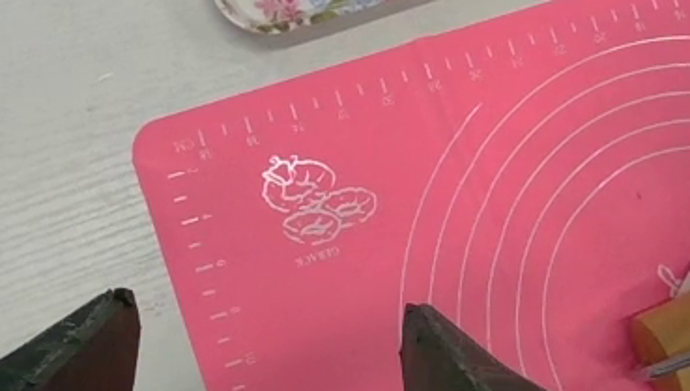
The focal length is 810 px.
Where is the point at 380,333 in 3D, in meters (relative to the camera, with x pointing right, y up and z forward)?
(0.014, -0.056, 0.325)

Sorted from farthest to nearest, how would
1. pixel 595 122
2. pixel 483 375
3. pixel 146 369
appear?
pixel 595 122, pixel 146 369, pixel 483 375

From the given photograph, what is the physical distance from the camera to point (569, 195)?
13.56 inches

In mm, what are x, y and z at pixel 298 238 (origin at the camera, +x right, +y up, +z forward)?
(-19, -17, 325)

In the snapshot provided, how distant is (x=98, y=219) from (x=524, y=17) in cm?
19.6

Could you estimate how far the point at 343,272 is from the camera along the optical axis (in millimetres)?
326

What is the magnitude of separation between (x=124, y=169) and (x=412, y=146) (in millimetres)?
117

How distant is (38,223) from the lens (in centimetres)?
30.9

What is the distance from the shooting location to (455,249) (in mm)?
334

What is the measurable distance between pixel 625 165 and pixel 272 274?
0.156m

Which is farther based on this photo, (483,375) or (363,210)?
(363,210)

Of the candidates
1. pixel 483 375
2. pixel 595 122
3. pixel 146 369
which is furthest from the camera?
pixel 595 122

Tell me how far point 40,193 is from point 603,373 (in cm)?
23.9

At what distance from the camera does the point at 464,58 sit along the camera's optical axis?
34.4cm

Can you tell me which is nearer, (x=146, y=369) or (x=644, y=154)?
(x=146, y=369)

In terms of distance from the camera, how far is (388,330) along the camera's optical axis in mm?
326

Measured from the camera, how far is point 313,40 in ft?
1.100

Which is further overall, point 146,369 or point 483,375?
point 146,369

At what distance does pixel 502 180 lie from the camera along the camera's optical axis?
341 millimetres

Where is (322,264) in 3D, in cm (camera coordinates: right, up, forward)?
(-1.0, -2.8, 32.5)

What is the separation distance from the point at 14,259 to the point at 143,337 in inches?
2.31

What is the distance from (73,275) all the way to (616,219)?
223 millimetres

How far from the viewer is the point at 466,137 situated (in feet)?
1.115
